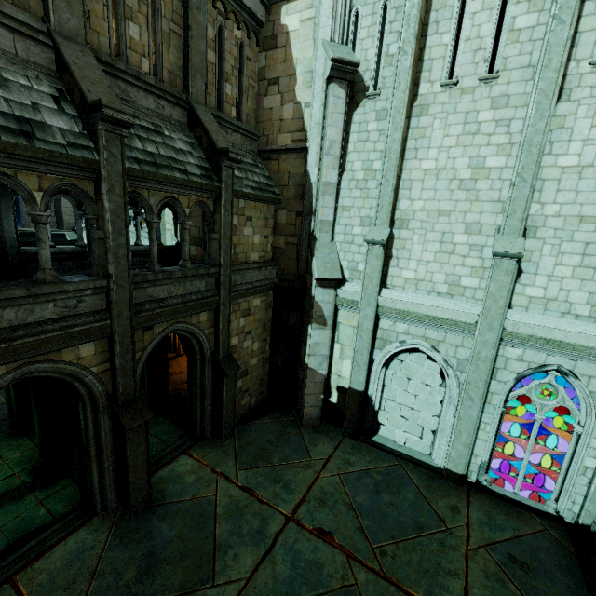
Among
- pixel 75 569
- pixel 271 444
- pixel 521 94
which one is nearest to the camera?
pixel 75 569

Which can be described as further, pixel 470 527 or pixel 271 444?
pixel 271 444

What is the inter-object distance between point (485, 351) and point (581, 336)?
2056 millimetres

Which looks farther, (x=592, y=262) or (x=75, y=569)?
(x=592, y=262)

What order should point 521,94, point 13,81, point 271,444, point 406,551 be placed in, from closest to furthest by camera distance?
1. point 13,81
2. point 406,551
3. point 521,94
4. point 271,444

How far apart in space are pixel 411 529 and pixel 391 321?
5607 millimetres

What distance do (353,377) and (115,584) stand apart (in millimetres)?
7763

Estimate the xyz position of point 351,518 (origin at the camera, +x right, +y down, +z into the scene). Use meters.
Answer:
(1.42, 5.83, 7.89)

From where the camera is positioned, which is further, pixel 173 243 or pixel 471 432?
pixel 173 243

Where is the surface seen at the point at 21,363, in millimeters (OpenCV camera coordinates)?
(-5002, 1189, 5398)

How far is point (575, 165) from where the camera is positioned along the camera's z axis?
725 cm

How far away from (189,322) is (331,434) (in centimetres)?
661

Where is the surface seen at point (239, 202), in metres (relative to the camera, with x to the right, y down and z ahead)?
(-1.85, -3.04, 9.48)

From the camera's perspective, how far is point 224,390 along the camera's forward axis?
966cm

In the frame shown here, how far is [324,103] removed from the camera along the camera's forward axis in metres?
9.39

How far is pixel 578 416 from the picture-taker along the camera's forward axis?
25.7 feet

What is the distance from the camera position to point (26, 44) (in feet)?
18.1

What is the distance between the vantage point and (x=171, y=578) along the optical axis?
6.26 metres

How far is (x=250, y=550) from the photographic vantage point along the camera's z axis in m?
6.91

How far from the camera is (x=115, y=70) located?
678 centimetres

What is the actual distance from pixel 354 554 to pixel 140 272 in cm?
839

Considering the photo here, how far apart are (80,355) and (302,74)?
35.4ft

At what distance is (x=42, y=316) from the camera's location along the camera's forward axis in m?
5.52
